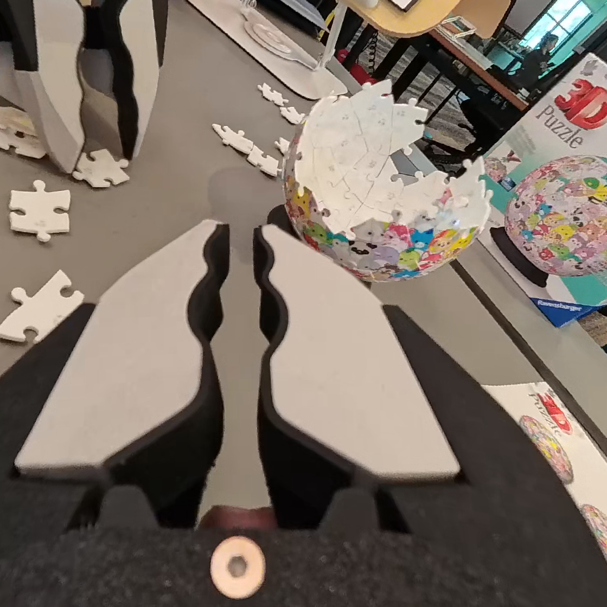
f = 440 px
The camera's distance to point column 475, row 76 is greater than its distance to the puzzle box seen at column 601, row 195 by 77.4 in.
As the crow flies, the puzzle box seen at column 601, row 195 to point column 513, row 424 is 18.3 in.
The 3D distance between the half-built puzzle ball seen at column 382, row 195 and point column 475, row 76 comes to 99.5 in.
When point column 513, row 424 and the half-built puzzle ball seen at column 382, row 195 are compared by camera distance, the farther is the half-built puzzle ball seen at column 382, row 195.
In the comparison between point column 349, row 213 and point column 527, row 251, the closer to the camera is point column 349, row 213.
